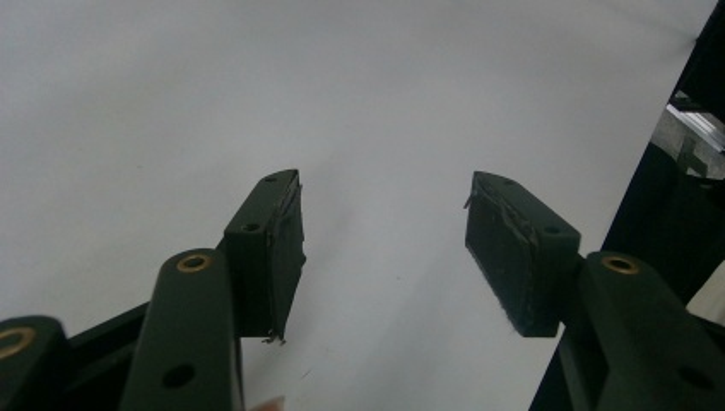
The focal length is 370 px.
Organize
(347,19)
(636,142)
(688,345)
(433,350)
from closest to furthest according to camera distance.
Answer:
(688,345) → (433,350) → (347,19) → (636,142)

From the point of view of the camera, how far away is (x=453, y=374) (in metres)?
0.16

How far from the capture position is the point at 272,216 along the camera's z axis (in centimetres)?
8.4

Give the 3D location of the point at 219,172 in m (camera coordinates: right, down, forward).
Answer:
(-0.061, -0.014, 0.158)

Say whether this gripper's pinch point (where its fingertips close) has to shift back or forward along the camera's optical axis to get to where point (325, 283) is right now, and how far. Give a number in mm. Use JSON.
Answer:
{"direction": "forward", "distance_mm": 47}

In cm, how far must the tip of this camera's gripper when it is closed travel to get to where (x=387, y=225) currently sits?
6.6

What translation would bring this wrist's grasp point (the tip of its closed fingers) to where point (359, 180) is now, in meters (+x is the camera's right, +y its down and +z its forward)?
(-0.006, -0.007, 0.068)

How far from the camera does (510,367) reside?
166mm

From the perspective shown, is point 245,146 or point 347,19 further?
point 347,19

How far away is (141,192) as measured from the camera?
0.478 ft

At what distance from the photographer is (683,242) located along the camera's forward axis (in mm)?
357

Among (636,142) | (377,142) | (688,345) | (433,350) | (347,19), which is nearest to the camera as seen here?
(688,345)

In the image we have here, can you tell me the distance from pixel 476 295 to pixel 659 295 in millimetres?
114

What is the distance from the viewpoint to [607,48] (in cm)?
27.7

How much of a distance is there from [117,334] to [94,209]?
0.09 meters

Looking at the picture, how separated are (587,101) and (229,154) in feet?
0.76

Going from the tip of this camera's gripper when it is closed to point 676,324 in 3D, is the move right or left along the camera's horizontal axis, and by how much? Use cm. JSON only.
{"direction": "right", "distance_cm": 4.3}

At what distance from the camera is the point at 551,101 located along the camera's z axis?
236 mm

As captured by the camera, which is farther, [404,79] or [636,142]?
[636,142]

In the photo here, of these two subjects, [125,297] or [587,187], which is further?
[587,187]

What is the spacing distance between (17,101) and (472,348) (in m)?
0.21

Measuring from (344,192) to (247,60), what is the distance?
81mm

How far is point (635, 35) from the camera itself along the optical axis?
0.29 m

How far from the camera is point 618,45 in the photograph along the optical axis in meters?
0.28

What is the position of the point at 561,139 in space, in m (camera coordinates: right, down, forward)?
(0.122, -0.041, 0.227)

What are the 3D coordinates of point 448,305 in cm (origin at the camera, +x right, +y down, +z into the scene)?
(3.9, 4.5, 16.7)

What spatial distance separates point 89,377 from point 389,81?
180mm
